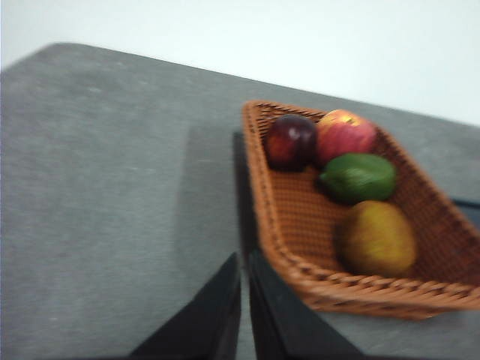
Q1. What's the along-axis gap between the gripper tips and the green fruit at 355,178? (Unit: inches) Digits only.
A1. 8.8

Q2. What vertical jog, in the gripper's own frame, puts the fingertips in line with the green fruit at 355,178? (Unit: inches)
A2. 1.9 down

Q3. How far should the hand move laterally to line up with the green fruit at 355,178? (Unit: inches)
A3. 4.4 right

